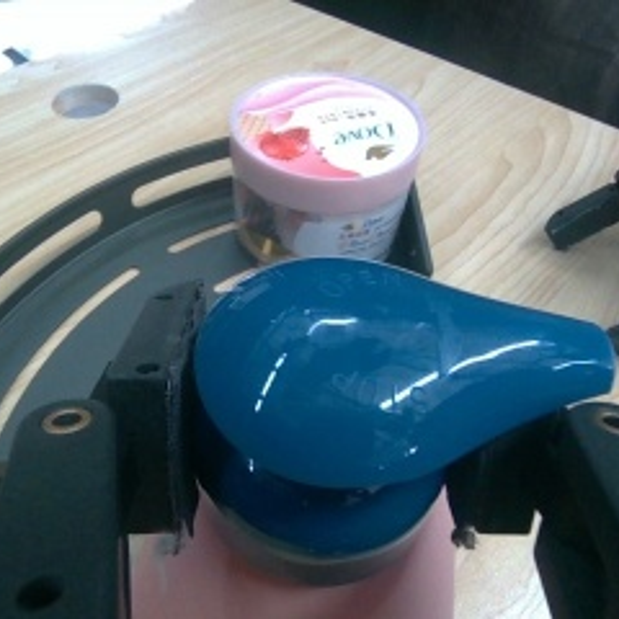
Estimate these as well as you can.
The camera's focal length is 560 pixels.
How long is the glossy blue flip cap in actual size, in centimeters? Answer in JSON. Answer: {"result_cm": 5.7}
